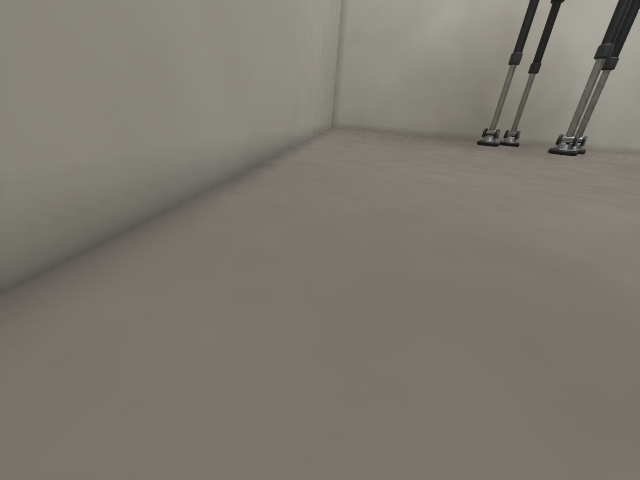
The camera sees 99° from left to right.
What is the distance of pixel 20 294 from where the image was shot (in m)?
0.106

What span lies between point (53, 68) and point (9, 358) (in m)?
0.116

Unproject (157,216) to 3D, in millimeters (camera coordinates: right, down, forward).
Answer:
(-112, -16, 188)

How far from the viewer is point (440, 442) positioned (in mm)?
68

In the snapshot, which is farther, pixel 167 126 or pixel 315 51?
pixel 315 51

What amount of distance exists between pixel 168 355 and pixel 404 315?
0.281 ft

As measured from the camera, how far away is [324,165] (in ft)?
1.434

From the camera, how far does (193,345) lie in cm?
8.9

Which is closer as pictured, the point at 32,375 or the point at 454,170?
the point at 32,375

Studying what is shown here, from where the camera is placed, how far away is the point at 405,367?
88mm

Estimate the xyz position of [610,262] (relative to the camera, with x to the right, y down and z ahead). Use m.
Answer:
(0.186, 0.014, 0.175)

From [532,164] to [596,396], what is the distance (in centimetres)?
79.6

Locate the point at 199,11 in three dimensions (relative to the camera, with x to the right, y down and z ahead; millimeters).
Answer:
(-96, -181, 217)

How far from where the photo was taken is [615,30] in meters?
0.964

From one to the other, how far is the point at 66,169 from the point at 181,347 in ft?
0.348

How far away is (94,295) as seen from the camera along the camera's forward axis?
0.108 m

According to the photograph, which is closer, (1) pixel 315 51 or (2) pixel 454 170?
(2) pixel 454 170

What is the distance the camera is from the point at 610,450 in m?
0.069

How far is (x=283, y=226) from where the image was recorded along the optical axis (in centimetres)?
18.9

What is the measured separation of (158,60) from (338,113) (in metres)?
1.924

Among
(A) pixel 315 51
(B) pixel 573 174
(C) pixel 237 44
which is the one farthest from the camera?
(A) pixel 315 51

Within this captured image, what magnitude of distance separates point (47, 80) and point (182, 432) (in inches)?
5.81

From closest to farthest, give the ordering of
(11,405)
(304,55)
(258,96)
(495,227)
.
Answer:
(11,405) → (495,227) → (258,96) → (304,55)
